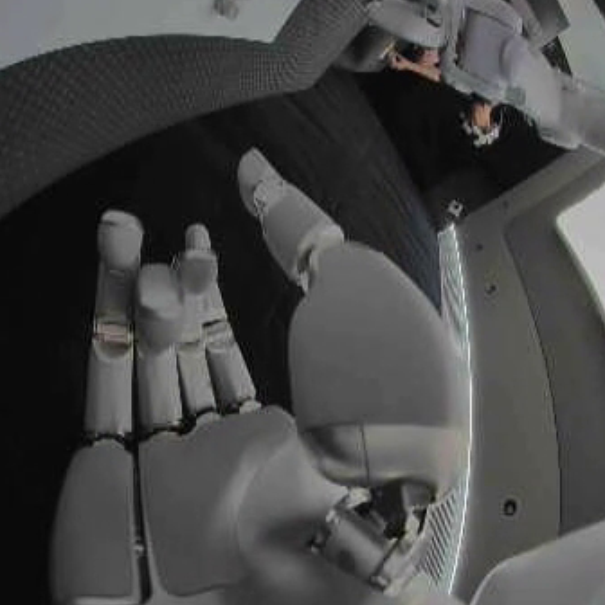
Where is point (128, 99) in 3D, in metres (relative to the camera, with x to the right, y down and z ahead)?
(-0.175, -0.167, 0.171)

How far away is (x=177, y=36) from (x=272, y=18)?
163 millimetres

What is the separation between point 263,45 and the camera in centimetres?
29.3

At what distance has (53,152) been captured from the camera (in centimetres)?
12.6

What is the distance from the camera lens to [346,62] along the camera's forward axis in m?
1.200

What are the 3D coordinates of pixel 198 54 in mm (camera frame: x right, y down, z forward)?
(-113, -231, 205)

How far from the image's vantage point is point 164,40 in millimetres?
148

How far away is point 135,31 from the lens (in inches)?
4.45

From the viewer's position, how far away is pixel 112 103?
0.509 feet

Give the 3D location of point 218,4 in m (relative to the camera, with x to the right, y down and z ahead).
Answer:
(-0.070, -0.229, 0.151)

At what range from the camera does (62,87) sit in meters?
0.093

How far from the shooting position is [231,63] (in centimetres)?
27.3

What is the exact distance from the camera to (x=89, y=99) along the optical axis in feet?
0.415

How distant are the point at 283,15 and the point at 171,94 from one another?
191 millimetres
